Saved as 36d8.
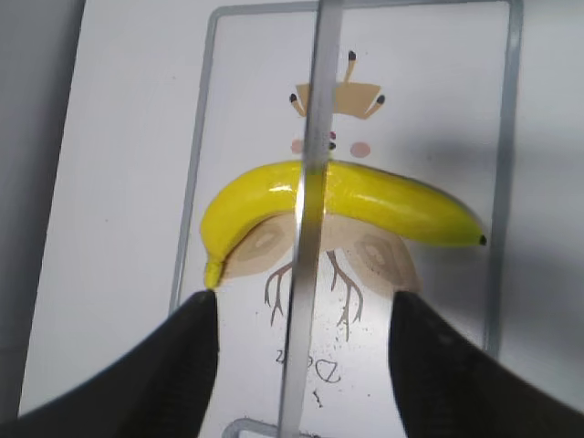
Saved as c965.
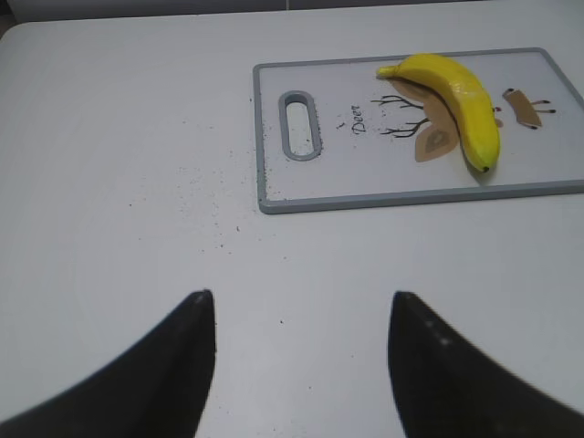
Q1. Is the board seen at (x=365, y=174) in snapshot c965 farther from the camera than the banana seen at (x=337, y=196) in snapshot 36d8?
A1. yes

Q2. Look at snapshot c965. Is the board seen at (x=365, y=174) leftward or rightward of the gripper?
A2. right

